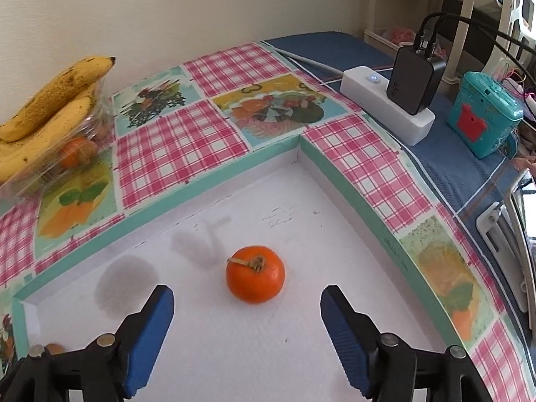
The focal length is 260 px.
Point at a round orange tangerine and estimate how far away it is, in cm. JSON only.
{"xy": [255, 274], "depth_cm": 14.1}
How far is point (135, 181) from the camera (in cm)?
22.0
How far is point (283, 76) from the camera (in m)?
0.291
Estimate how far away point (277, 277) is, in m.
0.144
